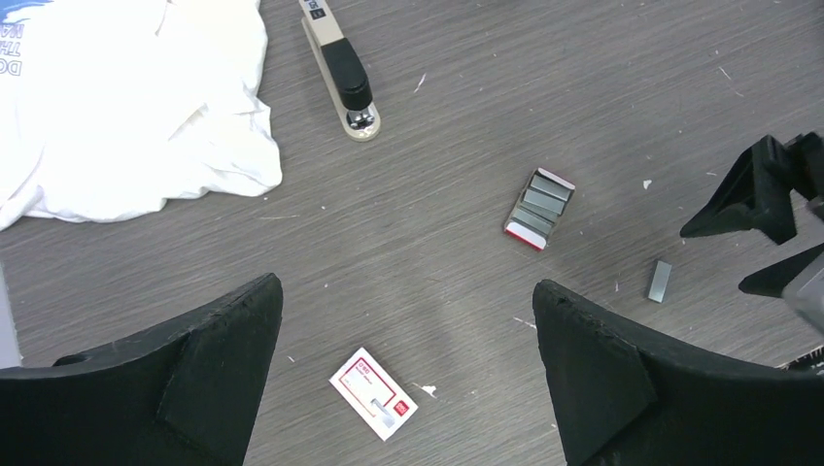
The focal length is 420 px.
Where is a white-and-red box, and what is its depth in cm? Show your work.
Position in the image: (361, 381)
Edges: (345, 364), (401, 424)
Size in the image = sqrt((401 - 345)**2 + (424 - 364)**2) = 82 px
Real size ~ 6.7 cm
Depth = focal length * real size / size in the image = 420 * 6.7 / 82 = 34.3 cm
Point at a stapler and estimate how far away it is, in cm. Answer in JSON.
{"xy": [338, 62], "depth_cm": 35.5}
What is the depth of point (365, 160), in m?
0.40
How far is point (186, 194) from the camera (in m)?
0.38
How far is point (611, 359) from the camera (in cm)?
9.0
